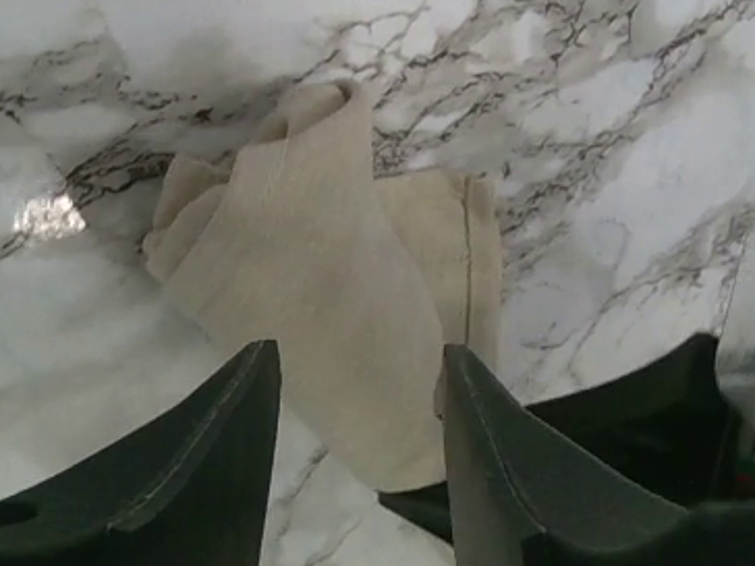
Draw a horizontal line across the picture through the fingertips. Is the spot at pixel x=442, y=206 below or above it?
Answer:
Above.
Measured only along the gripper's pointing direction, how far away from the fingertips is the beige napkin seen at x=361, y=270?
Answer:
5.7 cm forward.
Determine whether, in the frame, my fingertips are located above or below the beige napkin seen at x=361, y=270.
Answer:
Below.
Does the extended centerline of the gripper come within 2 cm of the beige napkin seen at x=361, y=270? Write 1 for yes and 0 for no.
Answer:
0
